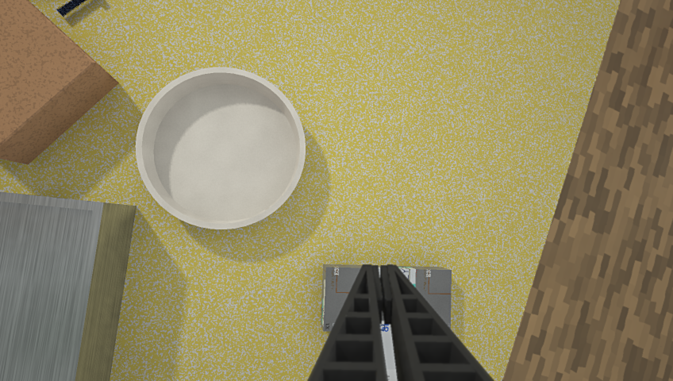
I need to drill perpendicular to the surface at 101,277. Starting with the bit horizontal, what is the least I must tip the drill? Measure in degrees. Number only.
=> 0
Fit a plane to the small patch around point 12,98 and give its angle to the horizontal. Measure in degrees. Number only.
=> 0
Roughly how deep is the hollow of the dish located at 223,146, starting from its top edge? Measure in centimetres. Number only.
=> 1.6
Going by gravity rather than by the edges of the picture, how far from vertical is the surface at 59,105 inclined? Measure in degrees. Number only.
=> 0
